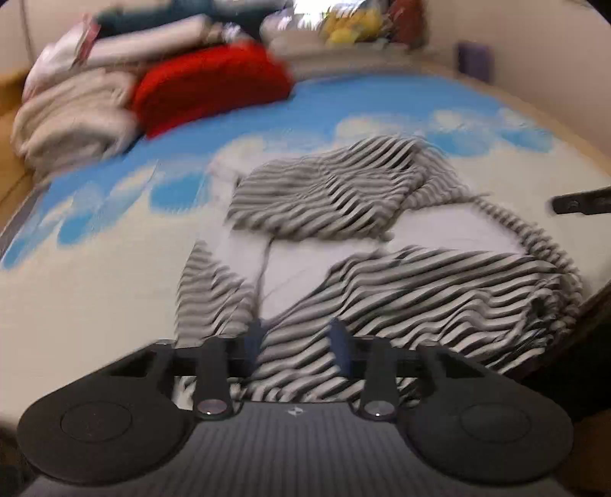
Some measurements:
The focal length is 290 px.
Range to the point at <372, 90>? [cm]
92.3 cm
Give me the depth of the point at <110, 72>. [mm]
720 mm
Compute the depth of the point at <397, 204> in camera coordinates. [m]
0.394 m
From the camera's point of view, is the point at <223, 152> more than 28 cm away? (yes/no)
yes
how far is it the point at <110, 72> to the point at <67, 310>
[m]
0.913 m
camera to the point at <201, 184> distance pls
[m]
0.572 m
